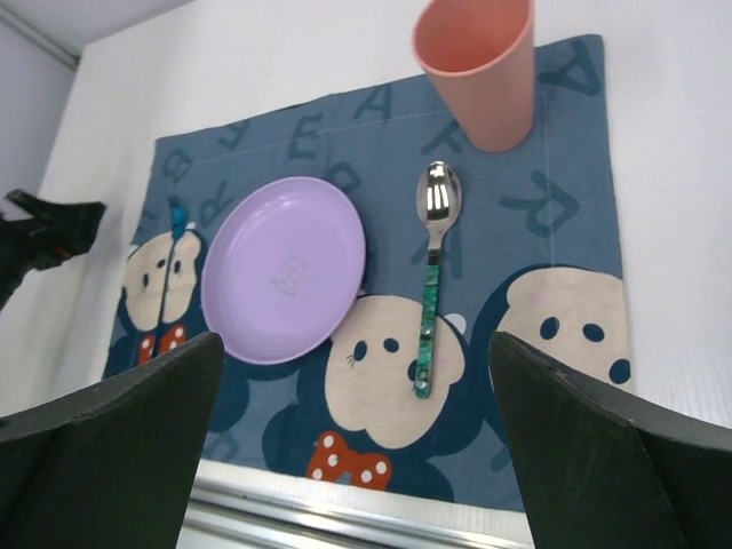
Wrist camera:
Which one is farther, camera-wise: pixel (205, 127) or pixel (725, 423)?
Pixel (205, 127).
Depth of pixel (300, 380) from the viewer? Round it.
17 inches.
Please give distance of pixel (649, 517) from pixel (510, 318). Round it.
12 inches.
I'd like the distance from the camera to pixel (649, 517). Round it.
3 inches.
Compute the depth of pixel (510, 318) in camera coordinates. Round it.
14 inches.
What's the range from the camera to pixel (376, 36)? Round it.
21 inches.
